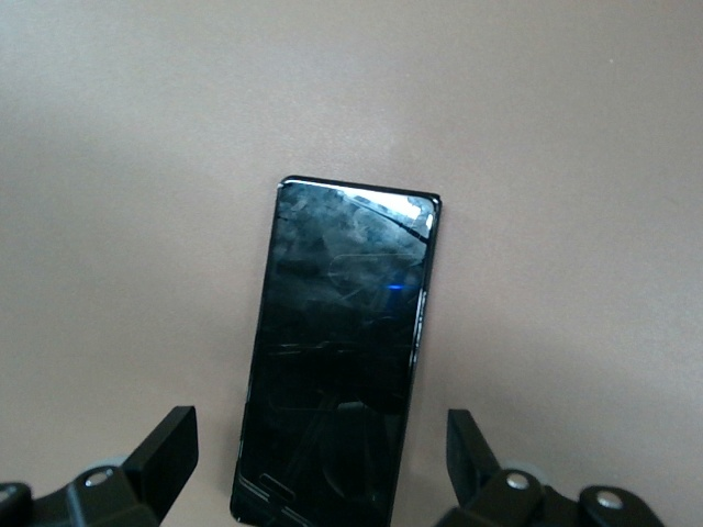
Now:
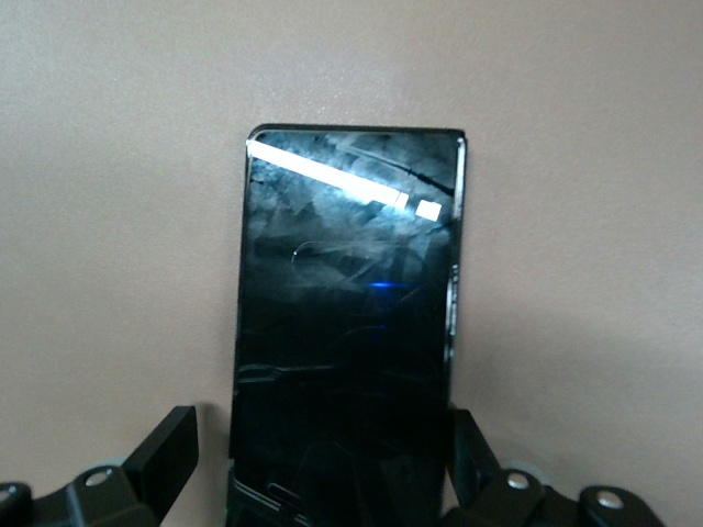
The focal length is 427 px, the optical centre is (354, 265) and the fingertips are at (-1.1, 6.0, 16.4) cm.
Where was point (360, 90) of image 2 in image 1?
[367, 154]
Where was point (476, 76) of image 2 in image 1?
[455, 152]
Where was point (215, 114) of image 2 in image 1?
[255, 161]
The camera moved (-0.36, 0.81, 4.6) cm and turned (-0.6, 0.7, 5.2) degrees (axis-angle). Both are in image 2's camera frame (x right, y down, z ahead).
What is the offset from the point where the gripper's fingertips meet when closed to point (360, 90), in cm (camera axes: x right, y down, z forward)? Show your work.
Same point in image 1: (367, 154)
Lens distortion: small
Without the rotation = (367, 154) rotated by (0.6, -0.7, -5.2) degrees = (351, 149)
Parallax in y = 149 - 90 = 59 px
Pixels from centre = 149 - 265 = -116 px
Depth = (focal length * move down - pixels from centre * move ahead) / parallax = (427 * 0.81 - (-116) * 4.6) / 59 = (345.87 - (-533.6)) / 59 = 879.47 / 59 = 14.9 cm
Right of the camera = (x - centre x) * depth / focal length = (360 - 354) * 14.9 / 427 = 0.2 cm
Down from the camera = (y - centre y) * depth / focal length = (90 - 265) * 14.9 / 427 = -6.1 cm
Offset = (right, down, depth) - fingertips = (0.2, -6.1, 14.9) - (-1.1, 6.0, 16.4) = (1.3, -12.1, -1.5) cm
Between the fingers? no
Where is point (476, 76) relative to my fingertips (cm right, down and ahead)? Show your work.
Same point in image 1: (455, 152)
Lens distortion: small
Without the rotation = (455, 152) rotated by (0.6, -0.7, -5.2) degrees = (439, 139)
Parallax in y = 139 - 76 = 63 px
Pixels from centre = 139 - 265 = -126 px
Depth = (focal length * move down - pixels from centre * move ahead) / parallax = (427 * 0.81 - (-126) * 4.6) / 63 = (345.87 - (-579.6)) / 63 = 925.47 / 63 = 14.7 cm
Right of the camera = (x - centre x) * depth / focal length = (476 - 354) * 14.7 / 427 = 4.2 cm
Down from the camera = (y - centre y) * depth / focal length = (76 - 265) * 14.7 / 427 = -6.5 cm
Offset = (right, down, depth) - fingertips = (4.2, -6.5, 14.7) - (-1.1, 6.0, 16.4) = (5.3, -12.5, -1.7) cm
Between the fingers? no
